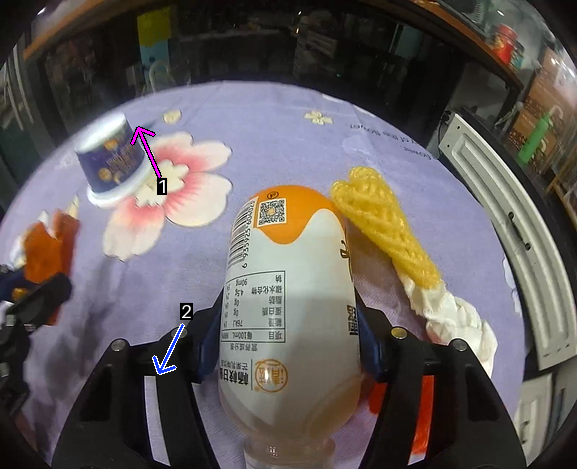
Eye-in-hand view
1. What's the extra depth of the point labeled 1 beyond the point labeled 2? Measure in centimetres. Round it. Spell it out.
eighteen centimetres
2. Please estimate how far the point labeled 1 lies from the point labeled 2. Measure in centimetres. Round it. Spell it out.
thirty-two centimetres
